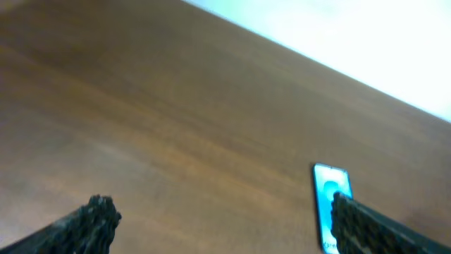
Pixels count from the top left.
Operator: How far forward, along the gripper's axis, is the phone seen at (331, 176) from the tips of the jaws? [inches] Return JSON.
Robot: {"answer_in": 11.1}
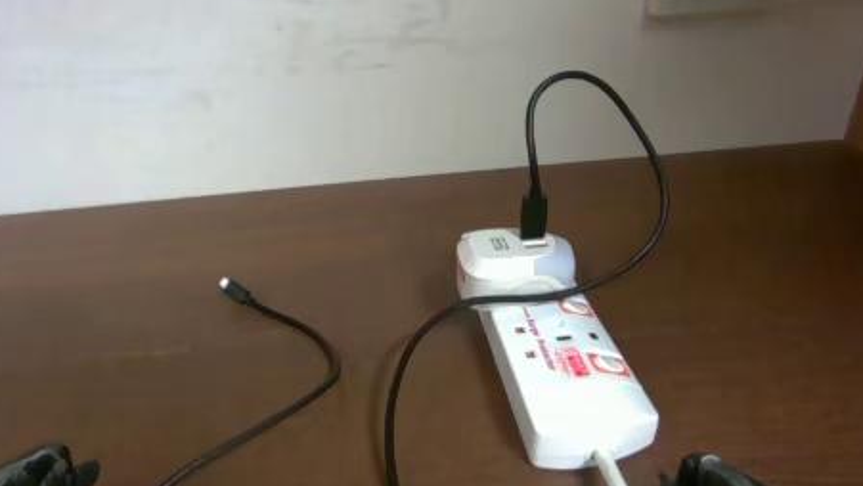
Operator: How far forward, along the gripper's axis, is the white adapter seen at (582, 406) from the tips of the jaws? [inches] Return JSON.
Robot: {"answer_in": 6.8}
